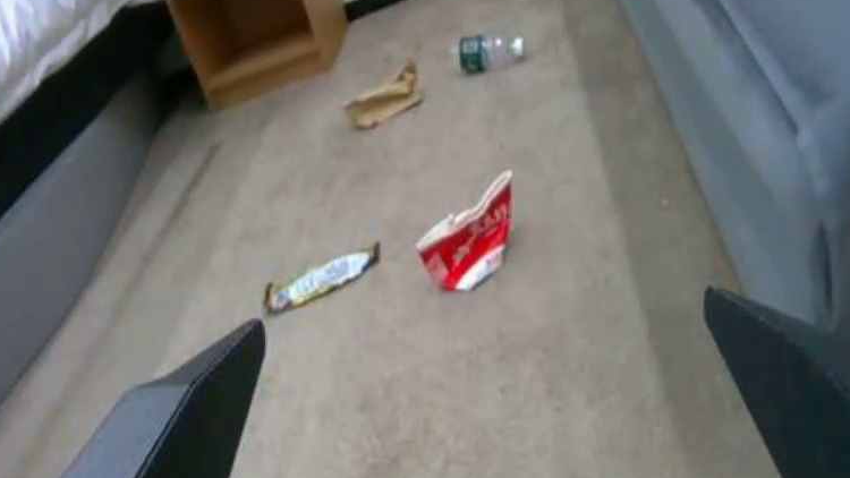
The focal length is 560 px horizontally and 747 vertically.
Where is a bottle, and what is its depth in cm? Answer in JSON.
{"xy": [482, 52], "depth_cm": 128.0}
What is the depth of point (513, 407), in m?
0.66
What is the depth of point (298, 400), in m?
0.78
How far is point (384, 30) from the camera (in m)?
1.71
